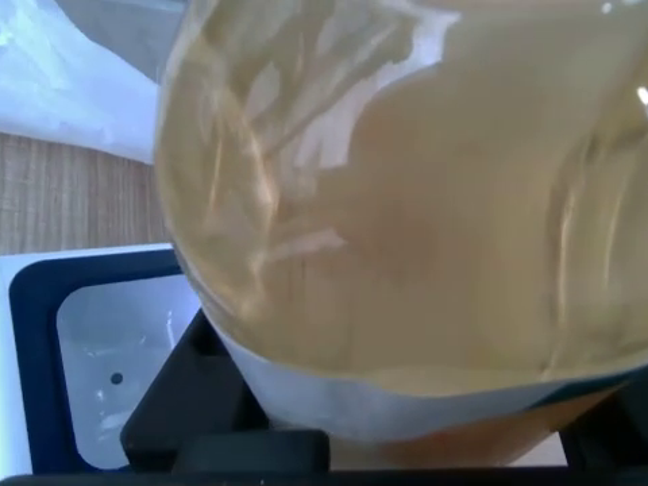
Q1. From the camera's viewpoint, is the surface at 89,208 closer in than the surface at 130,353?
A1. no

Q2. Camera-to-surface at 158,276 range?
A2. roughly 19 centimeters

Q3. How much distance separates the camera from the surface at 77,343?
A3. roughly 16 centimeters

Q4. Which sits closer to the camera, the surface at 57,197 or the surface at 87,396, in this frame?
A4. the surface at 87,396

